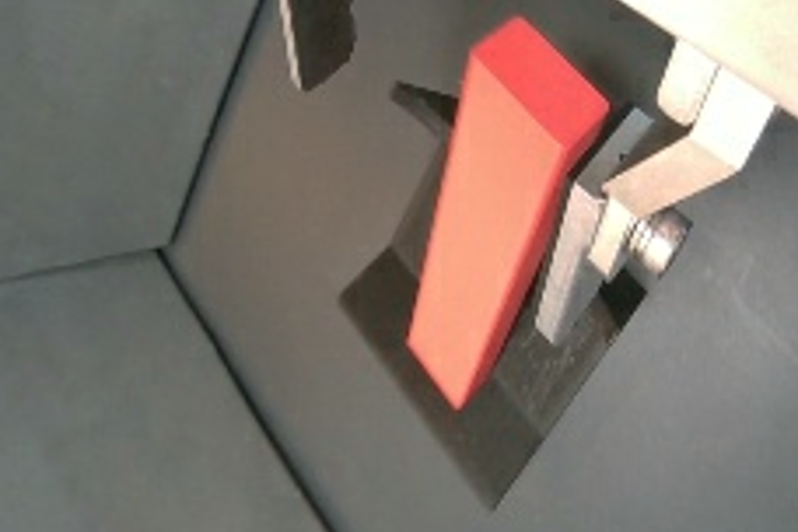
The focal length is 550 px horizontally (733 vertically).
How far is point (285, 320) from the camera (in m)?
0.382
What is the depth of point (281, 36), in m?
0.361
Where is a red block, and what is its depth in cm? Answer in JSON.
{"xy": [526, 120], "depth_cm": 16.9}
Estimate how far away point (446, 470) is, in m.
0.326
